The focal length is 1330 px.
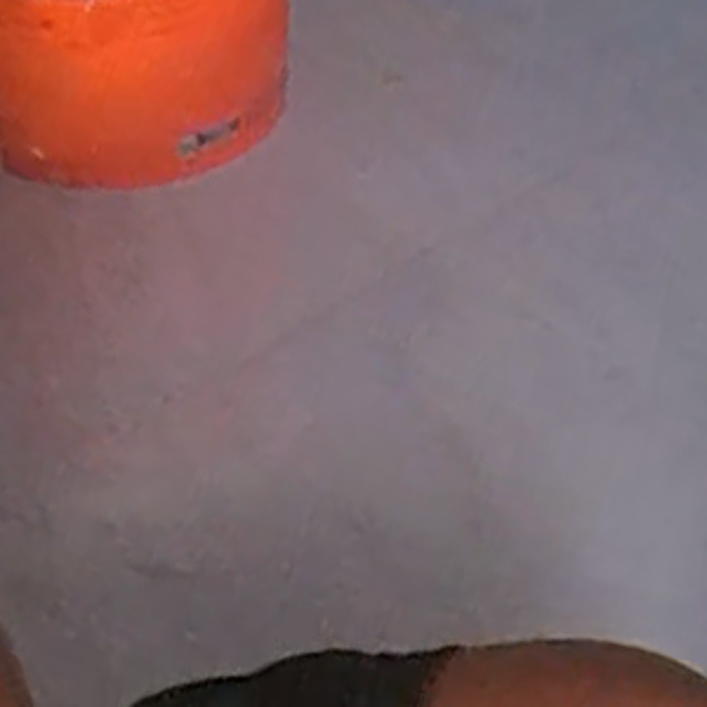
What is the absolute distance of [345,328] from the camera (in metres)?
0.925

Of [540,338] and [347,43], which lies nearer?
[540,338]

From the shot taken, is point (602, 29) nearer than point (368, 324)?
No

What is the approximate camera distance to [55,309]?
94.3 centimetres

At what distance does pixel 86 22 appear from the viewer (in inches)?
33.89

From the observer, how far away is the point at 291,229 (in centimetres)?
100.7

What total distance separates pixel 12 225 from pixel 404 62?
14.15 inches

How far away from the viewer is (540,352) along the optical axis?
0.886 m

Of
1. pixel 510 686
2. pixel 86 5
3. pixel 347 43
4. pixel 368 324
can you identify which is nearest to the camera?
pixel 510 686

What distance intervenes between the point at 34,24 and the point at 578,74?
1.808ft

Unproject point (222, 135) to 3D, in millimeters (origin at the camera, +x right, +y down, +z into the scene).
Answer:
(-99, -165, 992)

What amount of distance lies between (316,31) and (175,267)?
0.270 meters

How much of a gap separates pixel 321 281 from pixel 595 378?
217 millimetres

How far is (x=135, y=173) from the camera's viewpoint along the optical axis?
0.973m

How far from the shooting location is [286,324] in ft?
3.040

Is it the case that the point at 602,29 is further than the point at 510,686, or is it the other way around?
the point at 602,29

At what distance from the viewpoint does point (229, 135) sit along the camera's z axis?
0.999 meters

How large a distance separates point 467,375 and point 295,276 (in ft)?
0.560

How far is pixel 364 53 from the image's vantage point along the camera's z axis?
1.114m

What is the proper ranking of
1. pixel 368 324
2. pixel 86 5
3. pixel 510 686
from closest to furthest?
1. pixel 510 686
2. pixel 86 5
3. pixel 368 324

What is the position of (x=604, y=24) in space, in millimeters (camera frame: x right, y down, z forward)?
(232, -304, 1211)

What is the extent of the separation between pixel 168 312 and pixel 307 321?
0.339 feet

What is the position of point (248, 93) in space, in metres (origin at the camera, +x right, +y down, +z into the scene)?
(-0.079, -0.197, 0.987)
